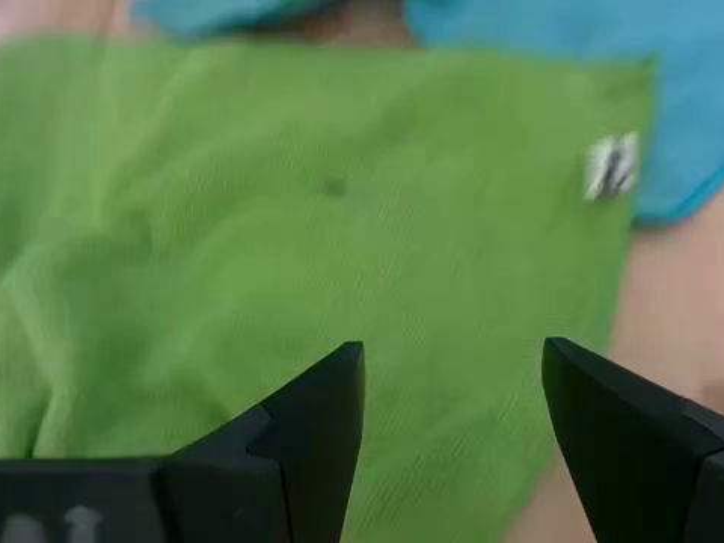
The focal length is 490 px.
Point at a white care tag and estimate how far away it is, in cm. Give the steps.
Pixel: (614, 153)
Endpoints: (587, 166), (635, 166)
Size in the image = 635 − 587 = 48 px
Actual size ≈ 1.6 cm
Depth = focal length × actual size ÷ size in the image = 490 × 1.6 ÷ 48 = 16.3 cm
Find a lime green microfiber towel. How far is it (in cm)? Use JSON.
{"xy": [225, 205], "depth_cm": 18.5}
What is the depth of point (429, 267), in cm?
16.7
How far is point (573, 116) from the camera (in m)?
0.181
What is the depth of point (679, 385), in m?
0.147
